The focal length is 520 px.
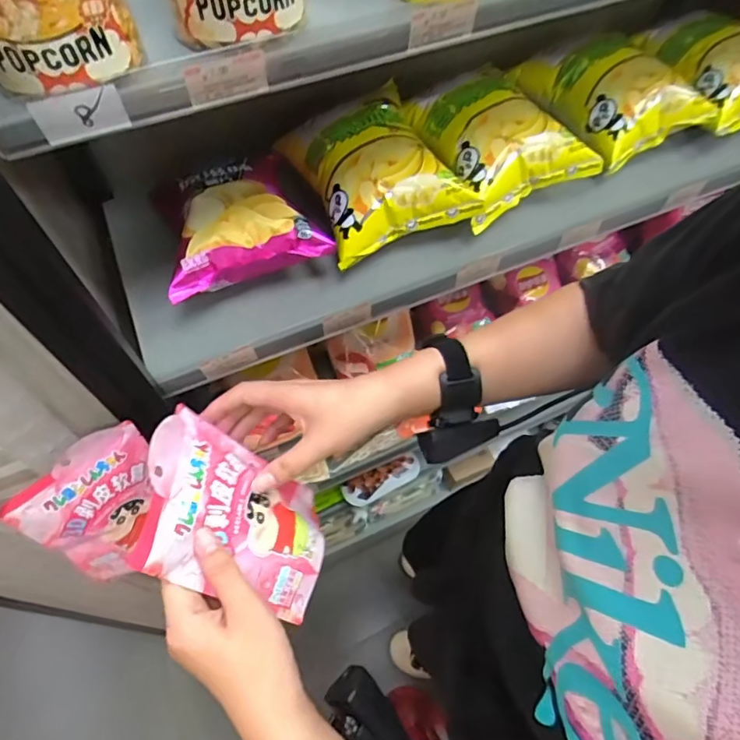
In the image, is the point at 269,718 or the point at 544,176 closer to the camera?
the point at 269,718

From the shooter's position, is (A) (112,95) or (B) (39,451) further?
(B) (39,451)

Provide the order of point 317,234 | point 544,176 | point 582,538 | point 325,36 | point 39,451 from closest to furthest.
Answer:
point 582,538 < point 325,36 < point 39,451 < point 317,234 < point 544,176

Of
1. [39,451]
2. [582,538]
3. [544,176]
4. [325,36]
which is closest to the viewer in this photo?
[582,538]

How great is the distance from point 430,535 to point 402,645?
2.270 ft

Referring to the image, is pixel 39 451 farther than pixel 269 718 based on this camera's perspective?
Yes

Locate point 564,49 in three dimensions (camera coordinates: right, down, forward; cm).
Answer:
(24.6, -40.6, 66.0)

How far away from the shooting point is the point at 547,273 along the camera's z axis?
2.663 ft

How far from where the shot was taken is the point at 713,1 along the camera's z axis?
731 mm

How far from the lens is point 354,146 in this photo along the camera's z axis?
0.569m

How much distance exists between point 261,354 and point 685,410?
0.392 metres

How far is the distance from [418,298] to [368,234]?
0.091m

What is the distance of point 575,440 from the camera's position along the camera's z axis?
341mm

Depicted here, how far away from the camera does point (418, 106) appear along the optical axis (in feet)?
2.112

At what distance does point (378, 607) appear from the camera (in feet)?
4.617

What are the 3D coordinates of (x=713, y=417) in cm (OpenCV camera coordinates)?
(16.8, 2.3, 25.5)

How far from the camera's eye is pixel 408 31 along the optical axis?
1.271ft

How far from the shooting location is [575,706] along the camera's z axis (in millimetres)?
292

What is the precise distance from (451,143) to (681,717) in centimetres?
56.5

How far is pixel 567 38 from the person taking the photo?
0.644 m

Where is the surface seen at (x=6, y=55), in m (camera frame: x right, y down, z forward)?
(-0.212, -0.184, 0.304)

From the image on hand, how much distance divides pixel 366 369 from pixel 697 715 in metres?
0.556

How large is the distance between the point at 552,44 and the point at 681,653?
684mm
